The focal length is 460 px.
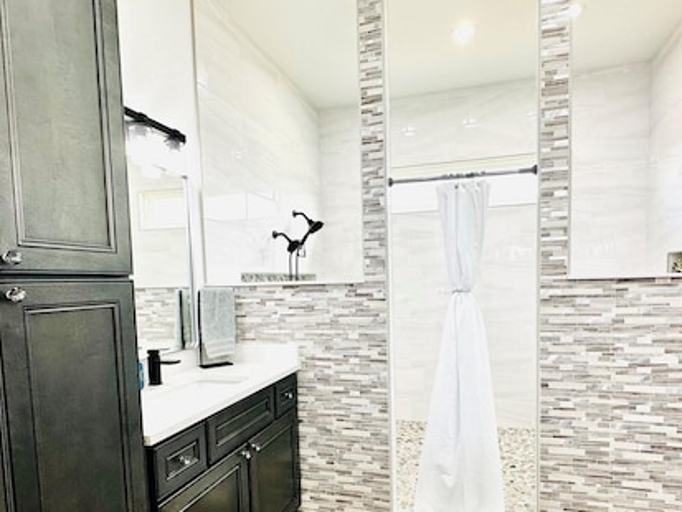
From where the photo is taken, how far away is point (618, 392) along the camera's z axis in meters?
1.91

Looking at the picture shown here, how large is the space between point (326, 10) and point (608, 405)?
2502 mm

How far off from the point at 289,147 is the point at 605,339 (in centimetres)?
252

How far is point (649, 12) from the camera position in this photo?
109 inches

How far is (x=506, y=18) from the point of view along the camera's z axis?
2.83 meters

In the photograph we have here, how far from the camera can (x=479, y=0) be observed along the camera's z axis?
8.74 feet

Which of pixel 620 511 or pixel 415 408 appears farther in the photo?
pixel 415 408

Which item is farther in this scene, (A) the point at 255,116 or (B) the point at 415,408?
(B) the point at 415,408

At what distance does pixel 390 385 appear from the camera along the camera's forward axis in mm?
2220

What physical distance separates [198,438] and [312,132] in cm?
296

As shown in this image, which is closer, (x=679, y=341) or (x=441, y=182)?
(x=679, y=341)

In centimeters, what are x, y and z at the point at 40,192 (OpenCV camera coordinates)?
(-66, -13, 106)

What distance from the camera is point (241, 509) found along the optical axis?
5.77ft

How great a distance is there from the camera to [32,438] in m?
0.97

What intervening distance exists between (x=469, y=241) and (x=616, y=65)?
2025mm

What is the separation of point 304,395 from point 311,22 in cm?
213

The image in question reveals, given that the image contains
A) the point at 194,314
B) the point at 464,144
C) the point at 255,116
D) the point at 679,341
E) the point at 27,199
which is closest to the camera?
the point at 27,199

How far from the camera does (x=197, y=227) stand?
2.48 metres

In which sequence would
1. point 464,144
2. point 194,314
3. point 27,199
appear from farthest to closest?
1. point 464,144
2. point 194,314
3. point 27,199

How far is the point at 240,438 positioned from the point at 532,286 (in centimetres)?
262

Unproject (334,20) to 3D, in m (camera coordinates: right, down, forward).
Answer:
(-0.03, -1.33, 2.85)

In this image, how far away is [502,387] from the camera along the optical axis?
11.7 feet

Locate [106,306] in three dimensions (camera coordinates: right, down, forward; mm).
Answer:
(-607, 138, 1212)
